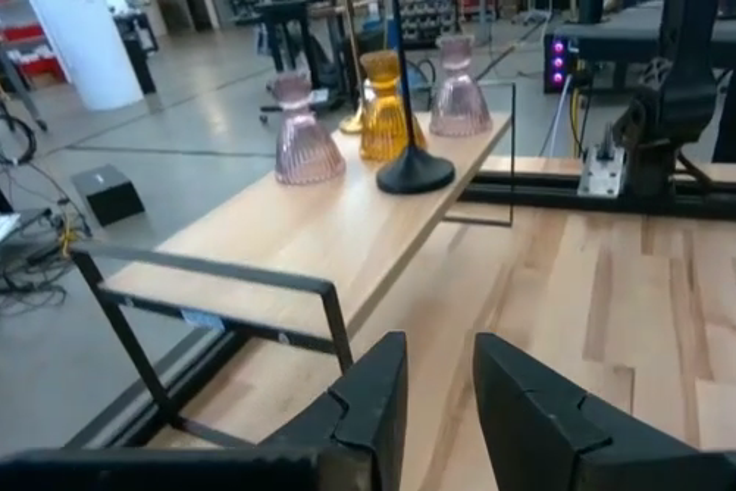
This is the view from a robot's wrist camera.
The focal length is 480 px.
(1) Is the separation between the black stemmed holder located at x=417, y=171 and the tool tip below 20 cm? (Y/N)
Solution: N
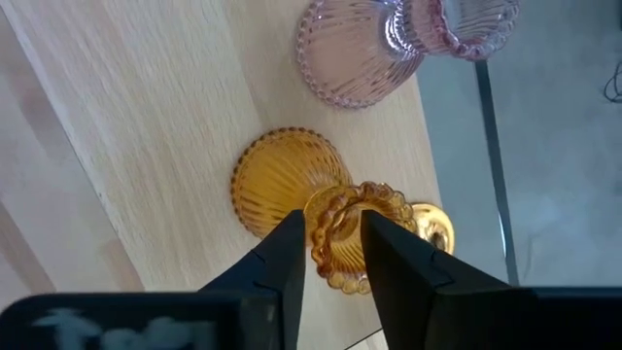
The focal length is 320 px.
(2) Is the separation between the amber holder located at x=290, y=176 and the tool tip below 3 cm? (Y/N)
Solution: N
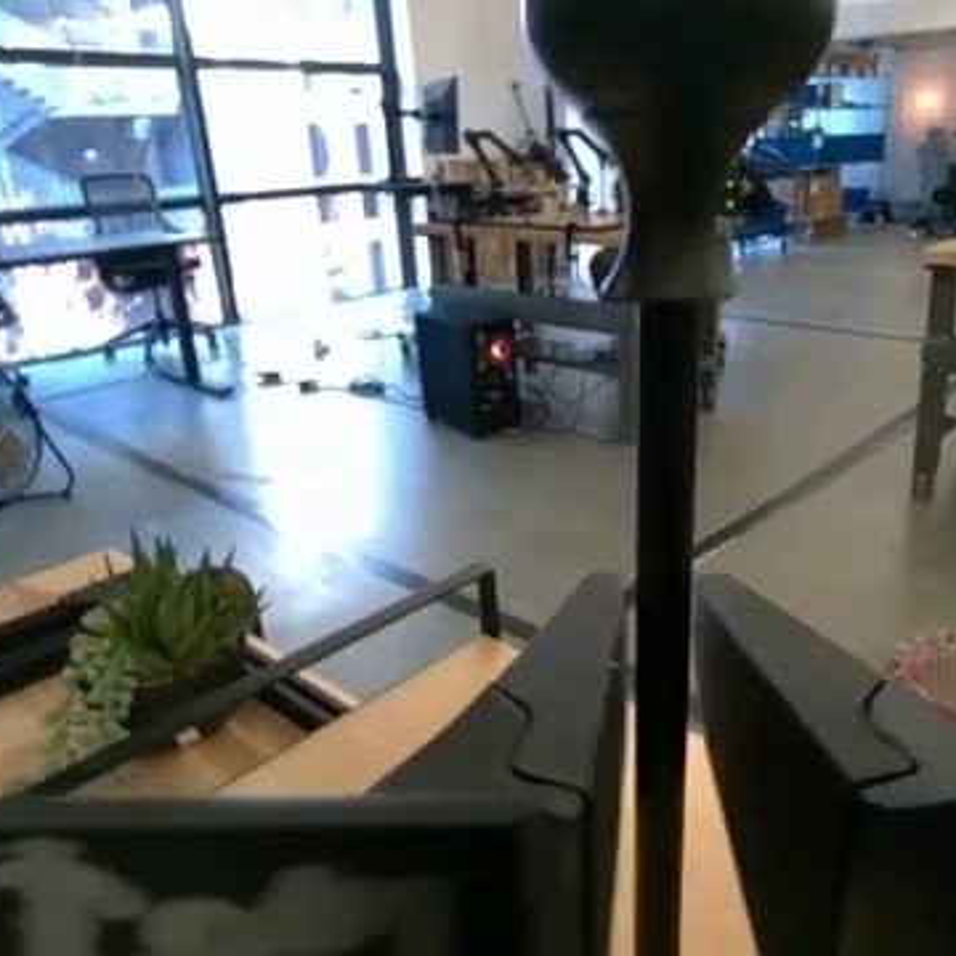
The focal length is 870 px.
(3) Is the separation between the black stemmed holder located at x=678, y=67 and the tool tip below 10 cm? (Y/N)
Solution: Y
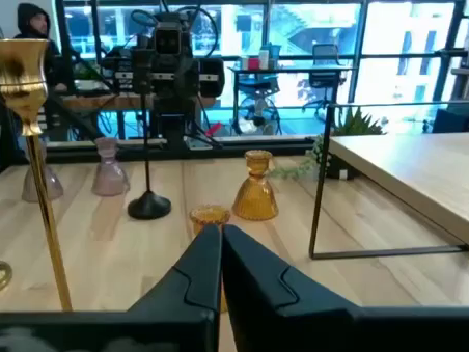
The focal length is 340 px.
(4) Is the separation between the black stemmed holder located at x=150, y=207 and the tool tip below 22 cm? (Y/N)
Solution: N
